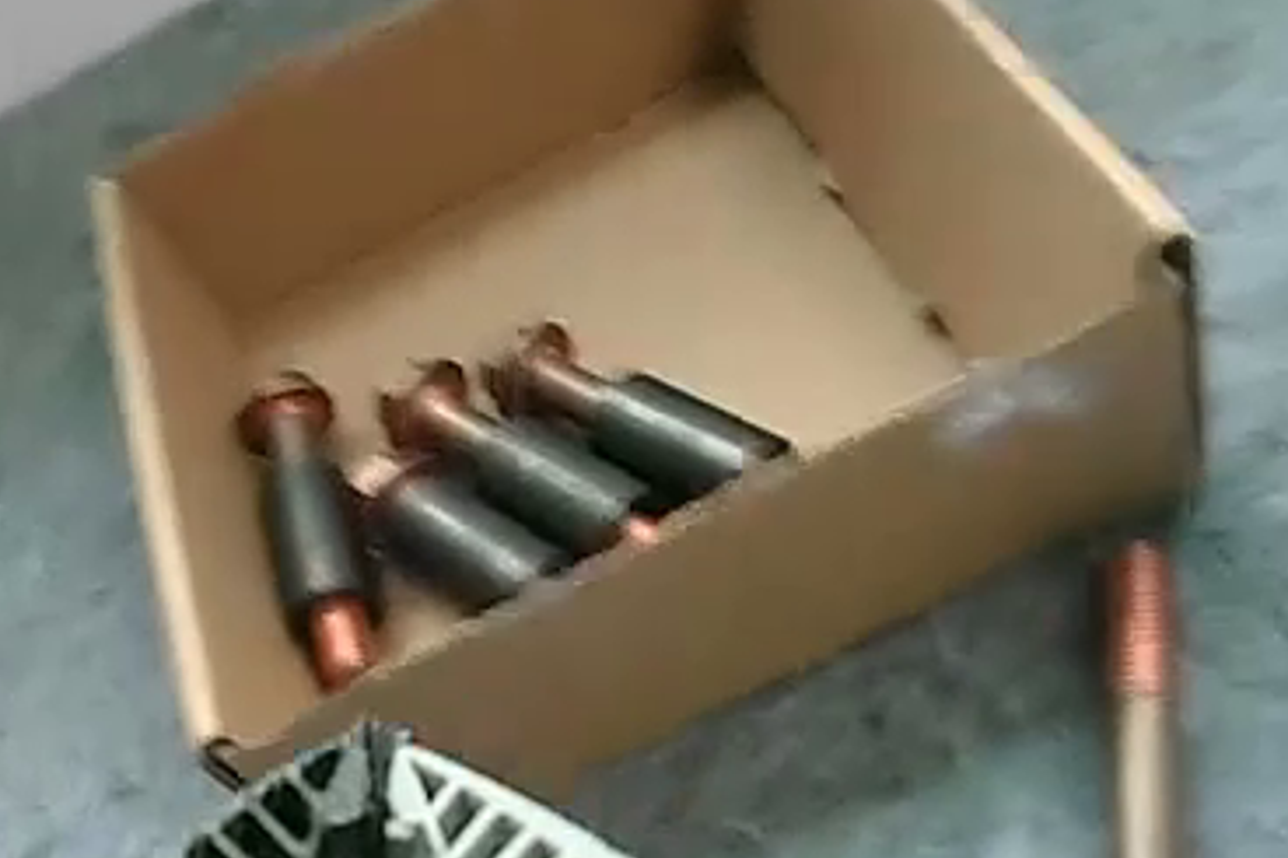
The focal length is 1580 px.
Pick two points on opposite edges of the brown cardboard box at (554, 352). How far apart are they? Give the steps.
True size ≈ 15.2 cm
Endpoints: (152, 545), (1068, 107)
Size in pixels = √((1068 − 152)² + (545 − 107)²) = 1015 px
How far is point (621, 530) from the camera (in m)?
0.264
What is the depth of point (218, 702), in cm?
23.0
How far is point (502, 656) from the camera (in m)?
0.228
